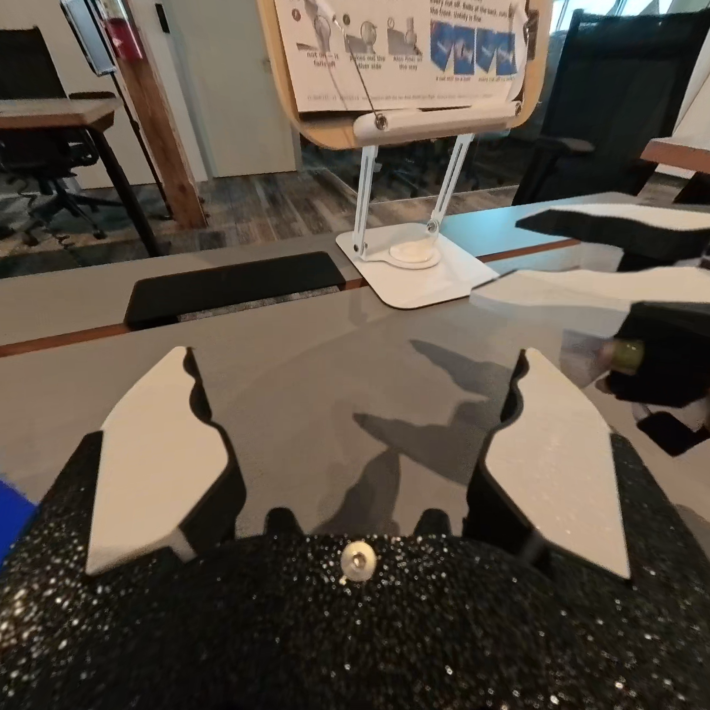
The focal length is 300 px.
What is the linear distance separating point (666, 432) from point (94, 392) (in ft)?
1.280

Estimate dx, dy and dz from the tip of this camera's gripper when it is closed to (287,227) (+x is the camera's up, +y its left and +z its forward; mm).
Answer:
(941, 504, 2079)

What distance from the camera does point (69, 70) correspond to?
7.810 feet

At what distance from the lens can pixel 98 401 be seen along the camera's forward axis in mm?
248

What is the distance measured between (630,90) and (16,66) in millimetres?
3210

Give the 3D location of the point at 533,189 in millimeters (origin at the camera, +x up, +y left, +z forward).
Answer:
(592, -639, 1065)

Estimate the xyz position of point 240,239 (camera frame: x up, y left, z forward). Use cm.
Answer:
(80.6, 79.5, 207.0)

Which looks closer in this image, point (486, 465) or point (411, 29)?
point (486, 465)

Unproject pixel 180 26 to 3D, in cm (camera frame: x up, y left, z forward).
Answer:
(267.3, 142.3, 242.7)

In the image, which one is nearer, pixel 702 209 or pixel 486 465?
pixel 486 465

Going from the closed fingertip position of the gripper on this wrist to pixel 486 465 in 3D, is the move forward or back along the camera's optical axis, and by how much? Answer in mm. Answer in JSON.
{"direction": "back", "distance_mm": 74}

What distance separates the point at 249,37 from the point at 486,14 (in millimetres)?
3521

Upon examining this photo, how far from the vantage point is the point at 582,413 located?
85mm

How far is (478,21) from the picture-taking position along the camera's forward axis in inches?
11.38

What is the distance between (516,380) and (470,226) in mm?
504

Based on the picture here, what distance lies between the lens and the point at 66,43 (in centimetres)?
229.3

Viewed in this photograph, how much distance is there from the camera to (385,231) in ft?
1.606

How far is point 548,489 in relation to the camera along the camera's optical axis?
0.065 m

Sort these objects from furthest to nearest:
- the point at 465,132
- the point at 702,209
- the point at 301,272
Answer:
the point at 301,272, the point at 465,132, the point at 702,209

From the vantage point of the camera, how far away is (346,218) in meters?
2.357

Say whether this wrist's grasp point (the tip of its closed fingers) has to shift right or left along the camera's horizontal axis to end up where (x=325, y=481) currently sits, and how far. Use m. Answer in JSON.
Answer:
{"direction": "left", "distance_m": 0.020}

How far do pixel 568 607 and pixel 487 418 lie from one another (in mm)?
208

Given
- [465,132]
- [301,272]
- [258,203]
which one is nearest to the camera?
[465,132]

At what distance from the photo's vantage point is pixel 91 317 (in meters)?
0.330

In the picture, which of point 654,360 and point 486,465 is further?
point 654,360

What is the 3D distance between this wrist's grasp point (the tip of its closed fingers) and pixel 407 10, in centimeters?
30.5

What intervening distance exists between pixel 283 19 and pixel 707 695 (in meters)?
0.350
